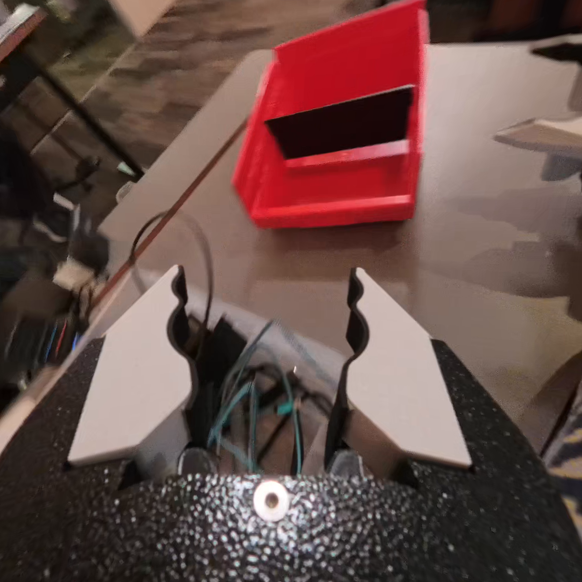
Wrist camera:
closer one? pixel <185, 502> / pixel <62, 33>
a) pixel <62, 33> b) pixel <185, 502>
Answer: b)
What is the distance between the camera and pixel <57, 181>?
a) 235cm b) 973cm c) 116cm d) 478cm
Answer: a)
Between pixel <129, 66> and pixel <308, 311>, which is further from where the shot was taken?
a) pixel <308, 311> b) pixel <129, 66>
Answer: b)
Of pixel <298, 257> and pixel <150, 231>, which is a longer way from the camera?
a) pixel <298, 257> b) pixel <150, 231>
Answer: b)
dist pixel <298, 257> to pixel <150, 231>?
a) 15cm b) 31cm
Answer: b)
